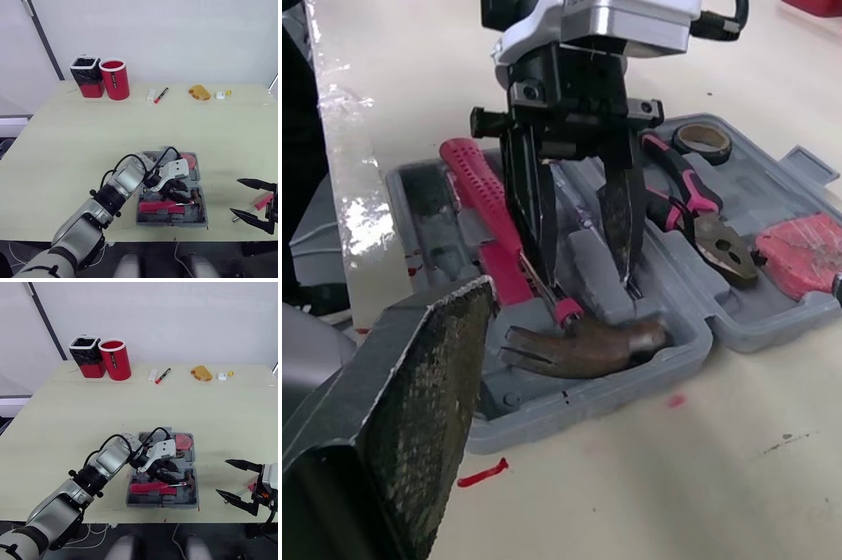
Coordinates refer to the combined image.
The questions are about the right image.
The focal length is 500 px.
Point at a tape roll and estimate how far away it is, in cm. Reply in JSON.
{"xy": [701, 139], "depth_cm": 37.1}
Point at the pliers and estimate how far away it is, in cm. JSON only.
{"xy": [701, 215], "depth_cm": 29.1}
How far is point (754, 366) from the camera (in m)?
0.236
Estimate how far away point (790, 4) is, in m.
0.722
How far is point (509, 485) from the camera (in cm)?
18.9
